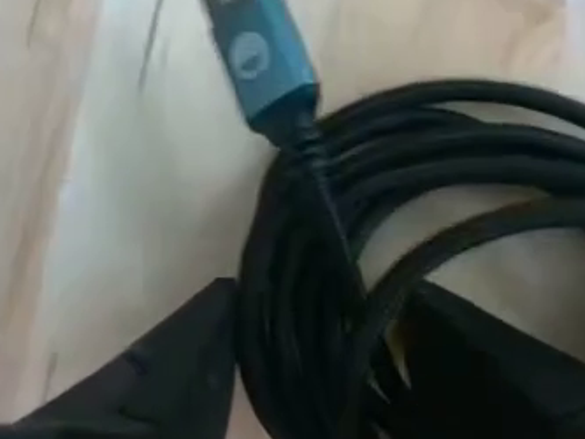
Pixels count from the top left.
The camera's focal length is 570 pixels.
Measured from the camera, the spot at pixel (529, 283) is 10 cm away.
From the look of it, the spot at pixel (468, 174) is 9 cm from the camera.
The spot at pixel (231, 37) has a depth from the camera of 9 cm.
